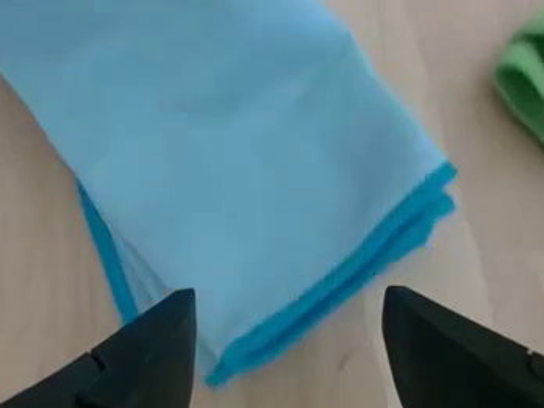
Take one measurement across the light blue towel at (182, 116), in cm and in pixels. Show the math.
Physical span ≈ 10.7 cm
Edge pixels: (83, 193), (324, 9)
Apparent span = √((324 − 83)² + (193 − 9)²) = 303 px
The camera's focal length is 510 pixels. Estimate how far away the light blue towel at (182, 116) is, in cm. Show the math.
Depth = focal length × physical span ÷ apparent span = 510 × 10.7 ÷ 303 = 18.0 cm
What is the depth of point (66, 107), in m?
0.18
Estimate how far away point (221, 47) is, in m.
0.18
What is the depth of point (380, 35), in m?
0.21
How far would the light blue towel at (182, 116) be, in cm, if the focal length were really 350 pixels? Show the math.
Depth = focal length × physical span ÷ apparent span = 350 × 10.7 ÷ 303 = 12.4 cm
